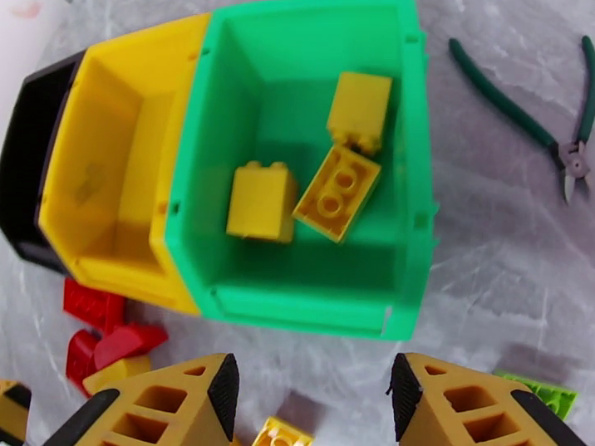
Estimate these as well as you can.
- If you flipped this picture across its horizontal axis, on which side of the yellow lego located at (356, 119) would the pliers located at (567, 155) be: left or right?
a. left b. right
- b
- Would the yellow brick located at (264, 194) have to move leftward in the image to sit directly above or below the pliers located at (567, 155)?
a. no b. yes
- a
- Suppose the robot picks up the yellow lego located at (356, 119), then the yellow brick located at (264, 194). Which way does its hand move between the picks, left or right?
a. left b. right
- a
- With scissors working down from the picture's top, which of the yellow brick located at (264, 194) or the yellow lego located at (356, 119) do they reach first?
a. the yellow lego b. the yellow brick
- a
